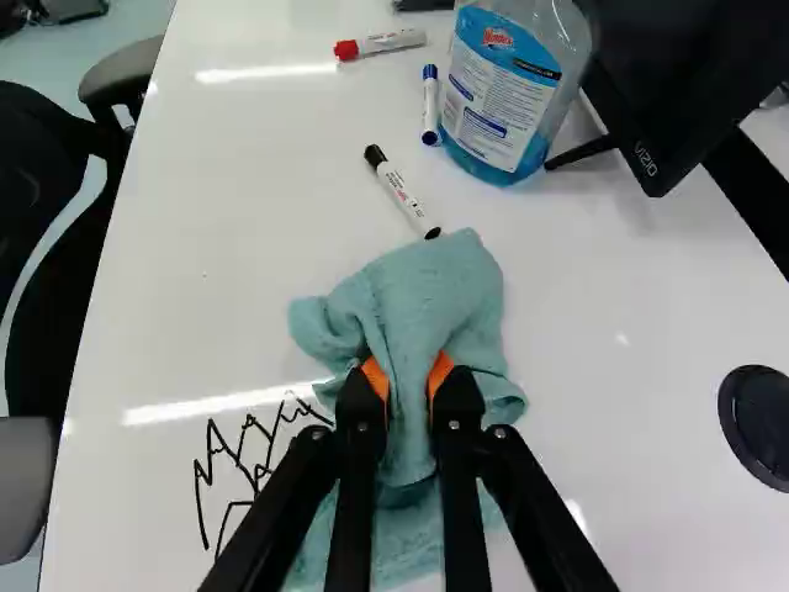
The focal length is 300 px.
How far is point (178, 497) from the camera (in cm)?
18.3
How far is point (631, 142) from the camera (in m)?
0.244
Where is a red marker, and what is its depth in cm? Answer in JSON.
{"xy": [409, 37], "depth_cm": 37.5}
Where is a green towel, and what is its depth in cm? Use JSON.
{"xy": [425, 299], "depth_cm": 14.4}
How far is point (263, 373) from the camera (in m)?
0.215
